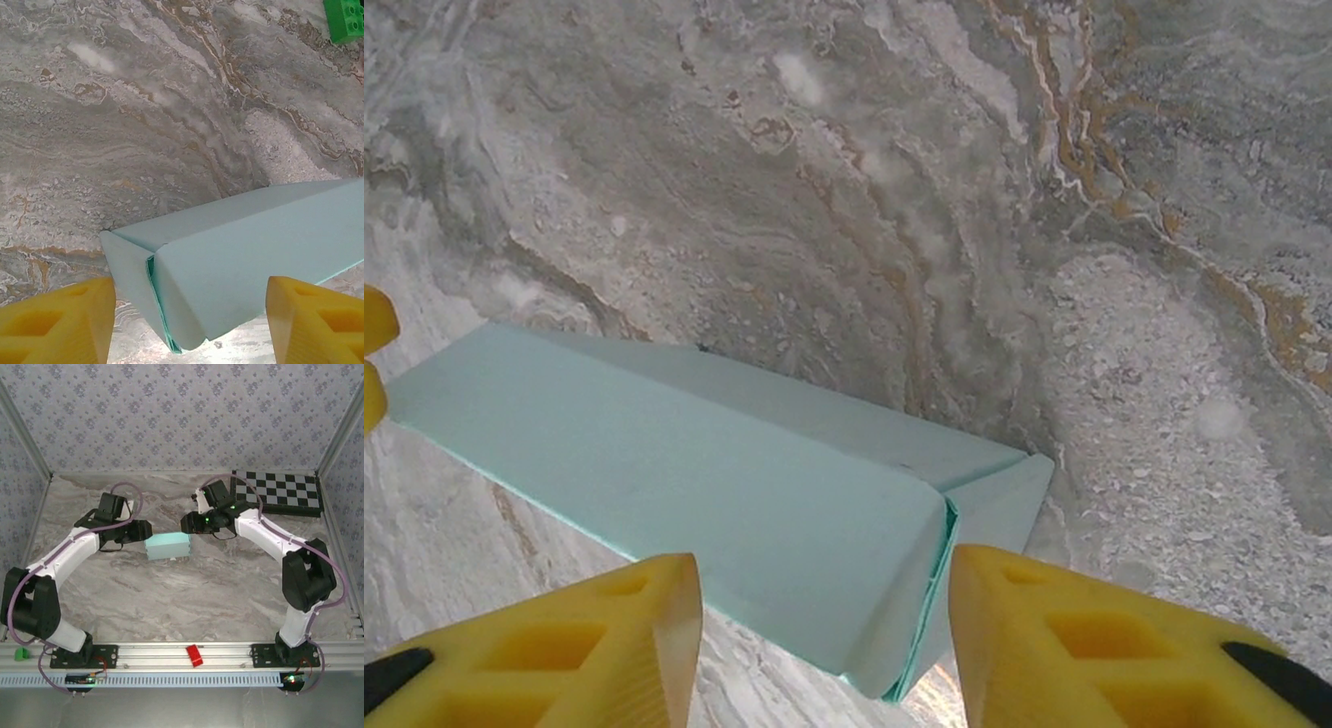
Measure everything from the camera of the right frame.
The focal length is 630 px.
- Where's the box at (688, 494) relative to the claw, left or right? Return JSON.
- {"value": "left"}
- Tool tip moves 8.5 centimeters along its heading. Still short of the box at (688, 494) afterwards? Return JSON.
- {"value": false}
